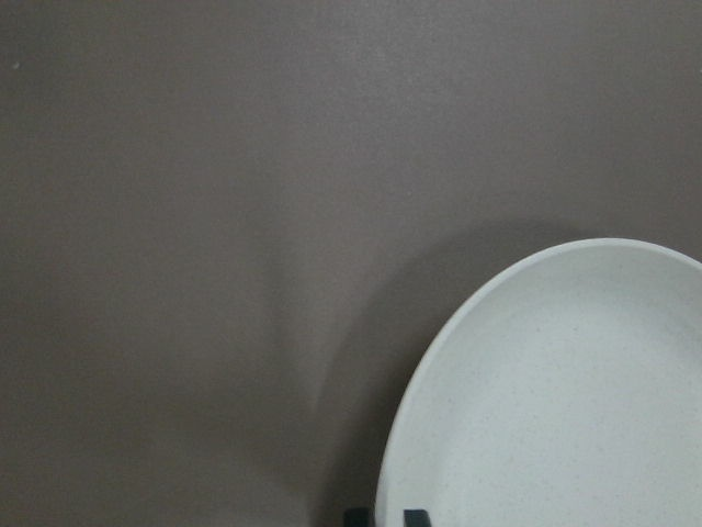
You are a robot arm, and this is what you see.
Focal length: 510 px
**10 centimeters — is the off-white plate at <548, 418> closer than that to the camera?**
no

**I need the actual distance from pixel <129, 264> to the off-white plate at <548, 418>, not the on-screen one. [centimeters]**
approximately 16.1 centimeters

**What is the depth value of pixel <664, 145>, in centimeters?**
approximately 24.2 centimeters

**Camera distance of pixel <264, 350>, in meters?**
approximately 0.175 meters

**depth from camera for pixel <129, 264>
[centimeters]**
approximately 16.7 centimeters

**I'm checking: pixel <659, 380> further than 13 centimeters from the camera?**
yes

